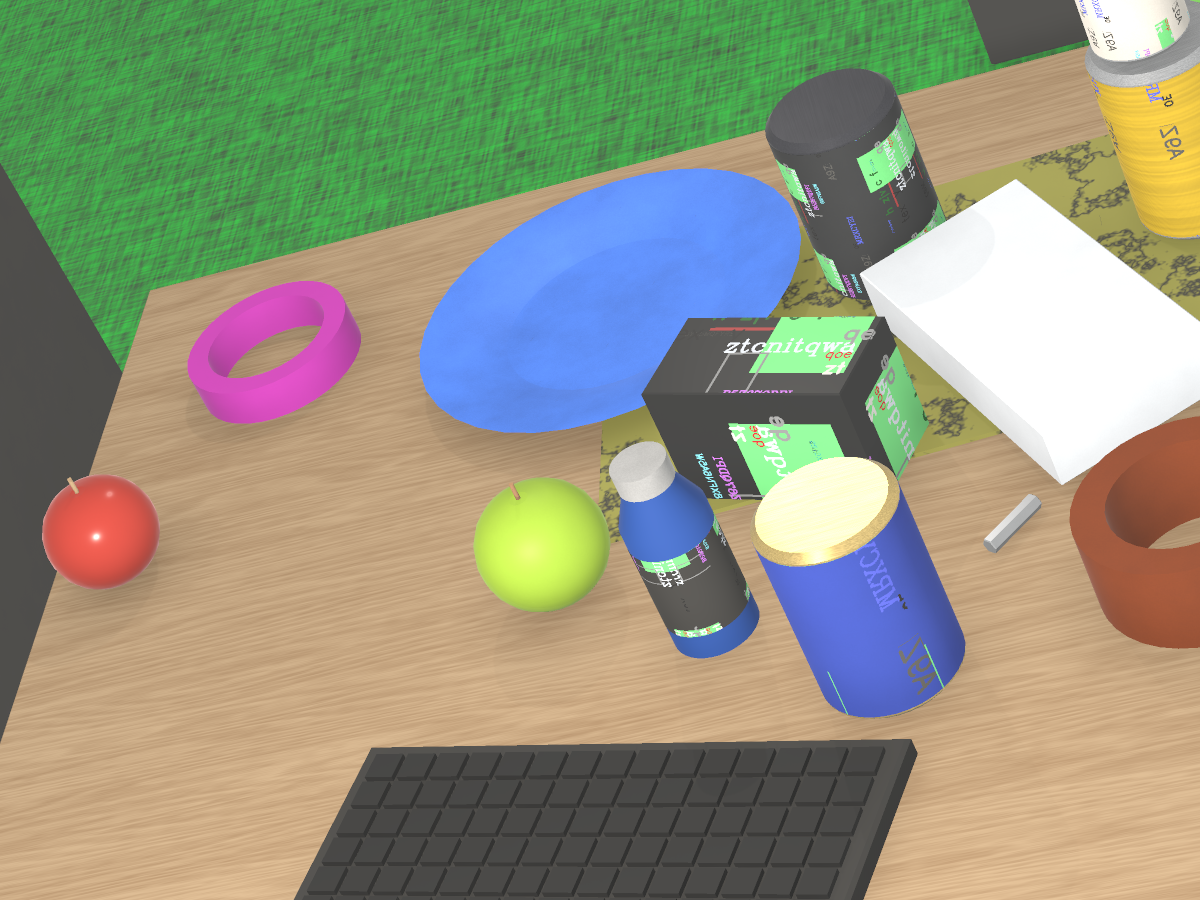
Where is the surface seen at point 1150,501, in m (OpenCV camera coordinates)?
(0.266, 0.025, 1.735)

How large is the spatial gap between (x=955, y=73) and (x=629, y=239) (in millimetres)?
1424

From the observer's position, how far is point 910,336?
1.919m

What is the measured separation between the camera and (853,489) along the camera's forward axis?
5.520 ft

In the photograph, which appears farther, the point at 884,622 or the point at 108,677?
the point at 108,677

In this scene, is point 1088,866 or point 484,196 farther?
point 484,196

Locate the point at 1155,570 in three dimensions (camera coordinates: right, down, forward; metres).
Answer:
(0.256, 0.056, 1.656)

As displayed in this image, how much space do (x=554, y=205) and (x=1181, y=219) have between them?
0.441 meters

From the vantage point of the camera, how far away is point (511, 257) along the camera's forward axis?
2.132 meters

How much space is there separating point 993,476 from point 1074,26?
166.6 cm

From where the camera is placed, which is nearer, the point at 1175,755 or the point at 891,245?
the point at 1175,755

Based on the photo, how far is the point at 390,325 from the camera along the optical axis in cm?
215.4

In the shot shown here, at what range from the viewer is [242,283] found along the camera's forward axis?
2.256 metres

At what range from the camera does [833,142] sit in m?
1.916

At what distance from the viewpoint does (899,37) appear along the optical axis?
3568 mm

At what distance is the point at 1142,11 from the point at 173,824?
65.2cm

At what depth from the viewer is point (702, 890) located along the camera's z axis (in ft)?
5.421
